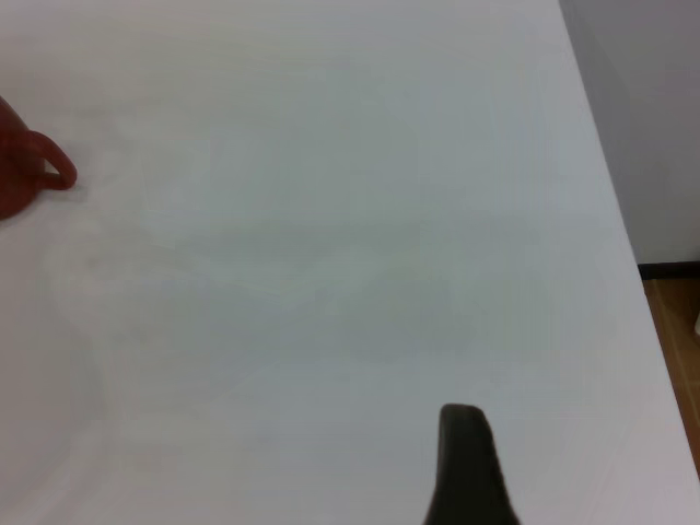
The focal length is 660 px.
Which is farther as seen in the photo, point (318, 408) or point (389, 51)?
point (389, 51)

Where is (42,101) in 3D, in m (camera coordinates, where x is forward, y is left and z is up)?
(0.611, 0.275, 0.152)

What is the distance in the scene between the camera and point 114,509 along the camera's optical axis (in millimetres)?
435

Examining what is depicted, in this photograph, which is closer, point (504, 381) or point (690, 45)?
point (504, 381)

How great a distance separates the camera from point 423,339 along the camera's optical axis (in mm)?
497

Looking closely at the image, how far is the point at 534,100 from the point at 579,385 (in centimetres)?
27.9

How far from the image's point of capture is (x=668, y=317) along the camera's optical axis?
1.640 meters

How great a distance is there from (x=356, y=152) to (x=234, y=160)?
0.350 feet

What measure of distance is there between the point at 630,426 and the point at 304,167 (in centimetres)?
32.6

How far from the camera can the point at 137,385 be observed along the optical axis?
1.570ft

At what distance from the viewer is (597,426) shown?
464mm

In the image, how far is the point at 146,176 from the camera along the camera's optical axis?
57.1 centimetres

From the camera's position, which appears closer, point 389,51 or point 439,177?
point 439,177

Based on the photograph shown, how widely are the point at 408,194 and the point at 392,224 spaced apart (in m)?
0.035

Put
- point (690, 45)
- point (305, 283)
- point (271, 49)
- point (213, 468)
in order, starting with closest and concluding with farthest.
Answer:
1. point (213, 468)
2. point (305, 283)
3. point (271, 49)
4. point (690, 45)

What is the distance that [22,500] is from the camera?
1.435 feet

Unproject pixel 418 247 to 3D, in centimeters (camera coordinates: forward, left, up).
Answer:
(53.9, -6.0, 1.7)

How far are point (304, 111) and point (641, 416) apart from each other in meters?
0.376

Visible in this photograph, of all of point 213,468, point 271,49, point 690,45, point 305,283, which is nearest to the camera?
point 213,468

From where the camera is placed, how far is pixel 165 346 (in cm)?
49.4

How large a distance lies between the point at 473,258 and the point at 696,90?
0.668 meters

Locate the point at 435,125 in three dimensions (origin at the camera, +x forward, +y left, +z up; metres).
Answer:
(0.604, -0.083, 0.130)

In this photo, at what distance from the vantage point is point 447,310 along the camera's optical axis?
51.0 centimetres
